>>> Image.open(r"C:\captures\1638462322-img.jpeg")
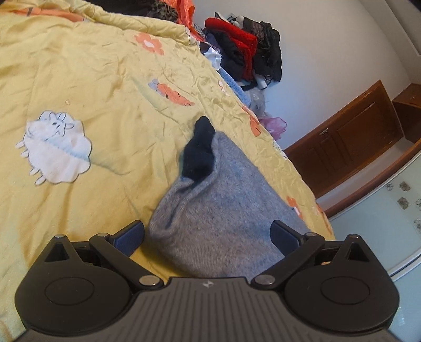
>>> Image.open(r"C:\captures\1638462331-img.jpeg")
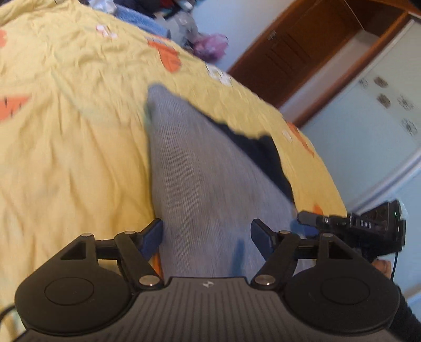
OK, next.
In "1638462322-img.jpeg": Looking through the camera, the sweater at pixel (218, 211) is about 0.22 m away.
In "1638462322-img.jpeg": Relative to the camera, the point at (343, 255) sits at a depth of 0.07 m.
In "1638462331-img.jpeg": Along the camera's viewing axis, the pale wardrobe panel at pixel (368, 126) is 0.89 m out.
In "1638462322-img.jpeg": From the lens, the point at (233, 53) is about 1.40 m away.
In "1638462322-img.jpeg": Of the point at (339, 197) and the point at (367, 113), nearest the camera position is the point at (367, 113).
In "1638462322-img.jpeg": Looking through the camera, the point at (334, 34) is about 1.57 m away.
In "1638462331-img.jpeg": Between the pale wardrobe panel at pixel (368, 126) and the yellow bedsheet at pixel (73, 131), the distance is 1.38 m.
